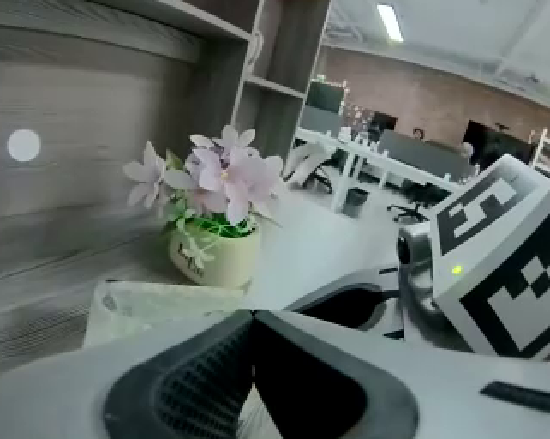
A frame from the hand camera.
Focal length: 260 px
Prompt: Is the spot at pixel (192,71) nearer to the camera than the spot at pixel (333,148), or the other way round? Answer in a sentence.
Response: That would be the spot at pixel (192,71).

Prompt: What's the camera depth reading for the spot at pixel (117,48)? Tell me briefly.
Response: 300 mm or so.

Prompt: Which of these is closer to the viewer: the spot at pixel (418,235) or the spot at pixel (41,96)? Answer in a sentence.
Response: The spot at pixel (418,235) is nearer.

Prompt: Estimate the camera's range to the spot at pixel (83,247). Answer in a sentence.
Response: I'd estimate 298 mm.

